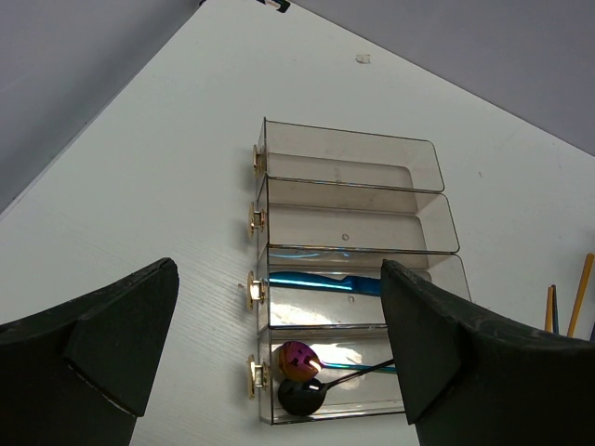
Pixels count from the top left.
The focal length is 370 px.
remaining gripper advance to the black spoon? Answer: 9 mm.
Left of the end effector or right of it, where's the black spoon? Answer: Right.
